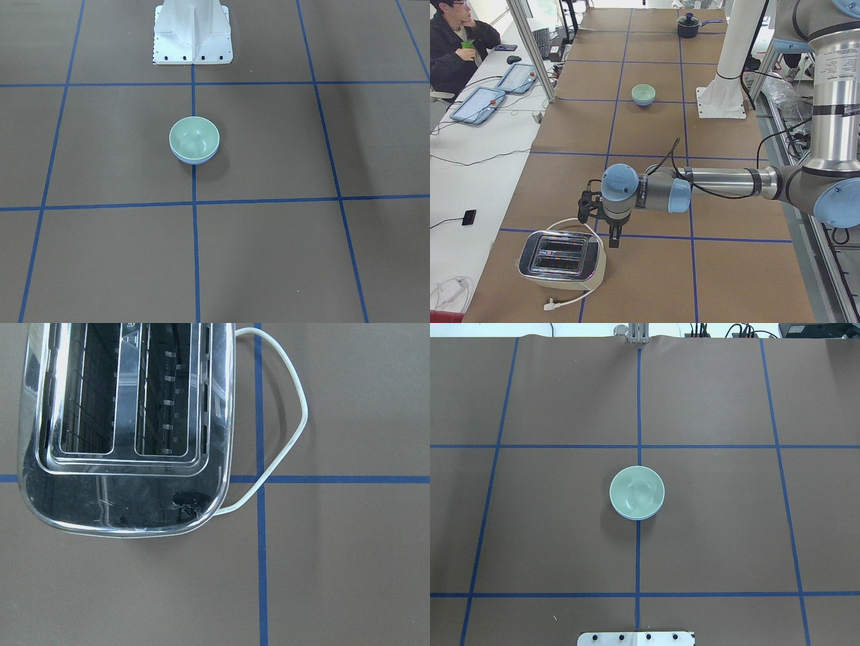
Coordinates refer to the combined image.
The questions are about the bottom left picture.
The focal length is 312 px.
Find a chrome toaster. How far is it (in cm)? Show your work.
Location: (127, 424)
Endpoints: (18, 430), (232, 430)
Size in pixels = 232 − 18 = 214 px
Actual size ≈ 15.3 cm
Distance from the camera = focal length × actual size / size in pixels = 312 × 15.3 / 214 = 22.3 cm
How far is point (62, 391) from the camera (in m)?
0.229
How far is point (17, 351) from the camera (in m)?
0.417
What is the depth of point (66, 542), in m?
0.390
